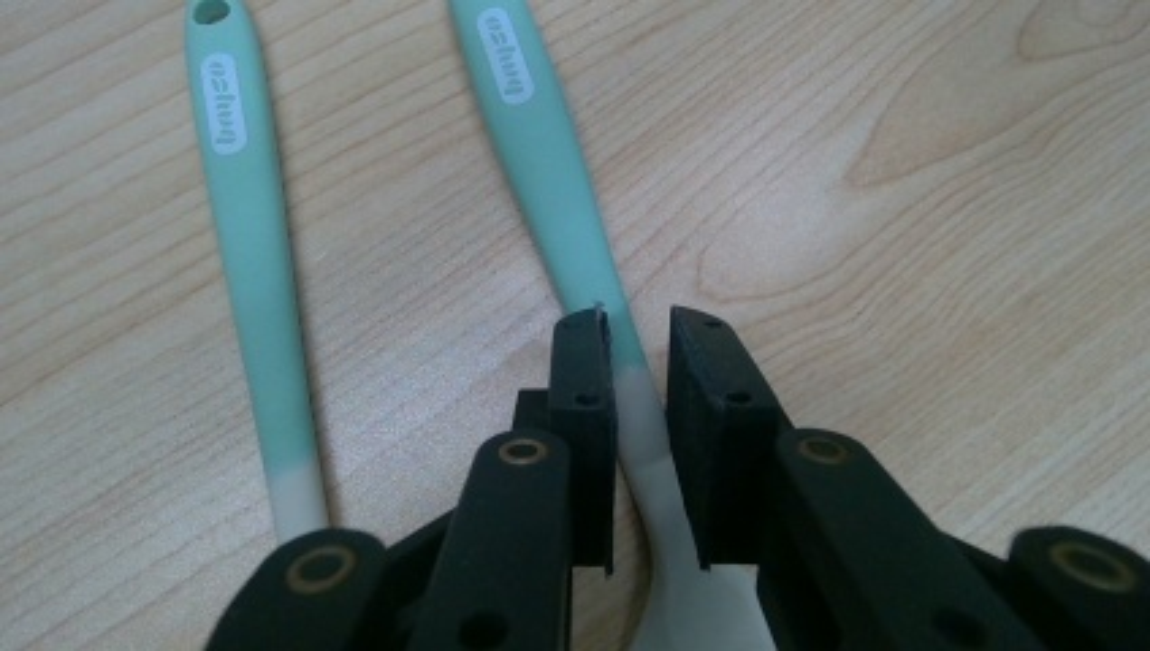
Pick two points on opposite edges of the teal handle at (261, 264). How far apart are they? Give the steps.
Physical span ≈ 1.3 cm
Edges: (225, 271), (292, 260)
Apparent span = √((292 - 225)² + (271 - 260)²) = 68 px
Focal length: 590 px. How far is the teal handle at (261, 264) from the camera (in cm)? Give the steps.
Depth = focal length · physical span / apparent span = 590 · 1.3 / 68 = 11.3 cm
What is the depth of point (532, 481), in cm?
6.6
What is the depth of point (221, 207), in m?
0.115
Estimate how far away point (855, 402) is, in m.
0.115
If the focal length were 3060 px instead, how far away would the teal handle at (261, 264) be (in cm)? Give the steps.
Depth = focal length · physical span / apparent span = 3060 · 1.3 / 68 = 58.5 cm
